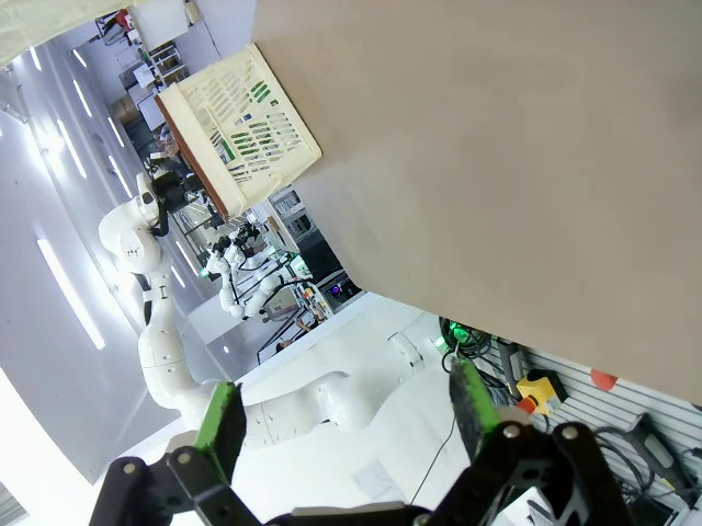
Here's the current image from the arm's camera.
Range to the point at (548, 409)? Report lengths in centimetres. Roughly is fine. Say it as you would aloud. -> seventy centimetres
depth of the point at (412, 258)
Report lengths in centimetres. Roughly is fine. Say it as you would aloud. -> sixty-two centimetres
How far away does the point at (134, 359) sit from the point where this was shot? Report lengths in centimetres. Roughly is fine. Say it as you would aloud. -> three hundred sixty-eight centimetres
